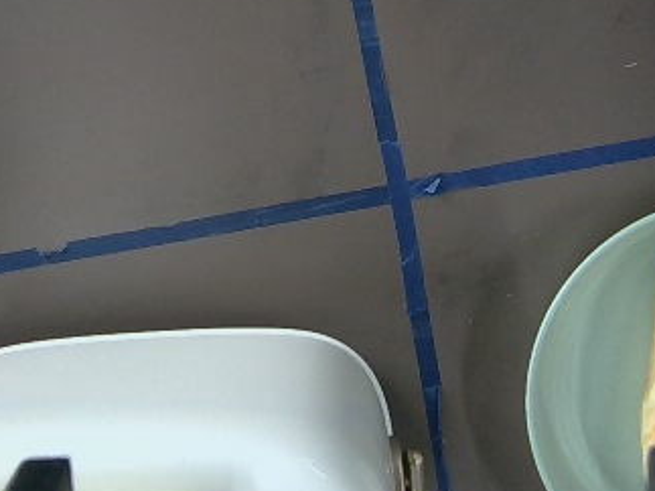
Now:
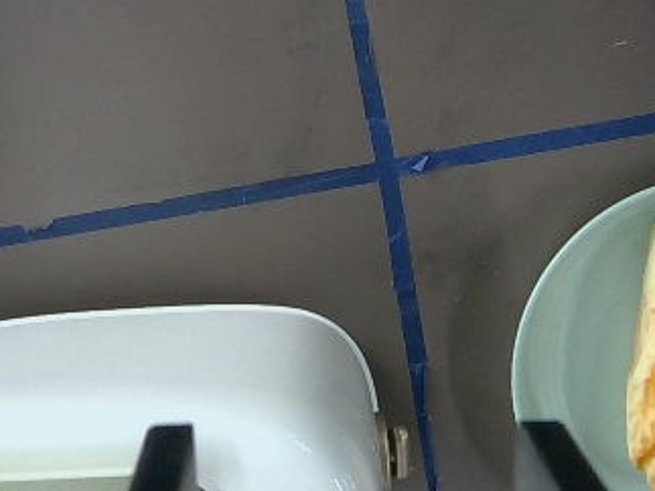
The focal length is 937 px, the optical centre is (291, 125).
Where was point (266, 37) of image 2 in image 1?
[278, 61]
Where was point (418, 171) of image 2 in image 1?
[431, 193]
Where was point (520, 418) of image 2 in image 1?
[534, 443]
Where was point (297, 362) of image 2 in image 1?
[311, 386]
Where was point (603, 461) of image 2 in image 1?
[618, 486]
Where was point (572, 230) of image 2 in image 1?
[586, 252]
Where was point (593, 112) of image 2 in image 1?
[605, 134]
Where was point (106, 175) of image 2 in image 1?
[120, 198]
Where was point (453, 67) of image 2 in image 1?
[464, 90]
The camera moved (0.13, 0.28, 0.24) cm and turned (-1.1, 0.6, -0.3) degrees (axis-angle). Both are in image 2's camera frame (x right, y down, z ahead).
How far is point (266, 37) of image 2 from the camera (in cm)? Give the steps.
Match in image 1: (278, 61)
Lens distortion: small
Corrected for the turn = (278, 61) rotated by (1.1, -0.6, 0.3) degrees = (269, 43)
Parallax in y = 43 − 37 = 6 px, too small to triangulate
Depth by eye ≈ 47.9 cm
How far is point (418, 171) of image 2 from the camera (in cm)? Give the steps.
Match in image 1: (431, 193)
Lens distortion: small
Corrected for the turn = (431, 193) rotated by (1.1, -0.6, 0.3) degrees = (421, 176)
Parallax in y = 176 − 171 = 5 px, too small to triangulate
Depth by eye ≈ 47.9 cm
